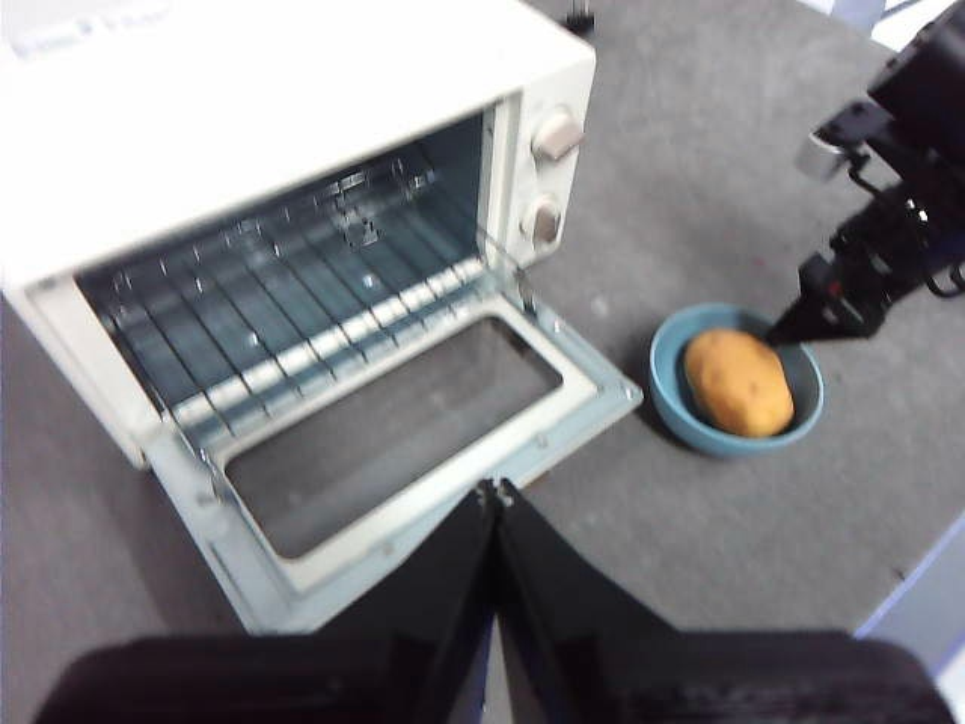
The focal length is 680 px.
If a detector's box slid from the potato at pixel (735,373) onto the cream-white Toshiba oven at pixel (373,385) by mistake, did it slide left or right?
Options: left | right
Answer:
left
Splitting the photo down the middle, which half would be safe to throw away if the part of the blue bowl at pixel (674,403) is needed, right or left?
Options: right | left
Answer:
left
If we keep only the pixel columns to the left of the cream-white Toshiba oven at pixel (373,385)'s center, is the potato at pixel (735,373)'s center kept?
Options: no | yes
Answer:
no
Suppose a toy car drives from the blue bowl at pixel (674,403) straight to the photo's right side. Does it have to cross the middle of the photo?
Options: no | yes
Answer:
no
